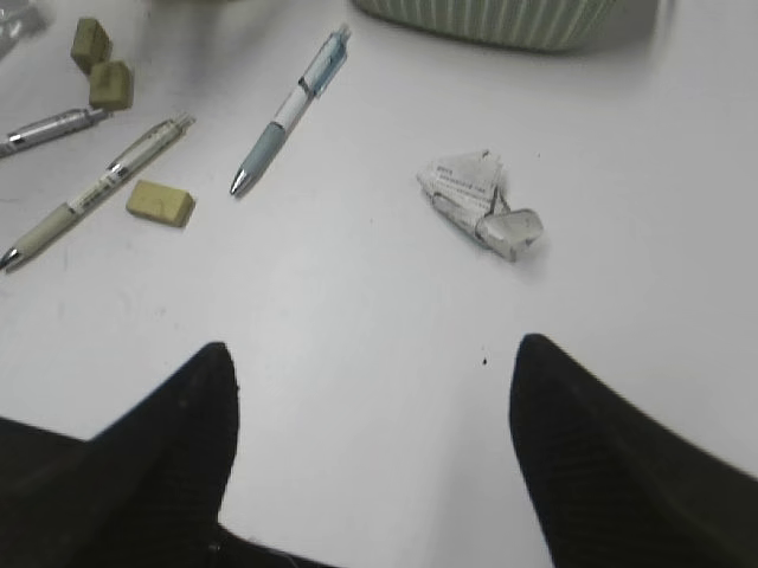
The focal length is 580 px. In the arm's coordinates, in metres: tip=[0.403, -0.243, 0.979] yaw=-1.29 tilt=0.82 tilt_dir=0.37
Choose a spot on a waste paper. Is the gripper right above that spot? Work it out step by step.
Waste paper: pixel (481, 202)
Spot straight below the gripper: (402, 451)
Offset right in the image: about 0.049 m
Offset up in the image: about 0.134 m
Image right, in the arm's axes = (cos(yaw), sin(yaw)) = (cos(-1.29), sin(-1.29)) = (0.277, -0.961)
Image up, in the arm's axes = (-sin(yaw), cos(yaw)) = (0.961, 0.277)
Move = offset right * image right + offset up * image up = 0.049 * (0.277, -0.961) + 0.134 * (0.961, 0.277) = (0.142, -0.010) m
Target = tip + move = (0.403, -0.243) + (0.142, -0.010) = (0.545, -0.253) m
Length of the move = sqrt(0.142^2 + (-0.010)^2) = 0.142 m
Lined up (within 0.02 m)? 0.142 >= 0.02, so no
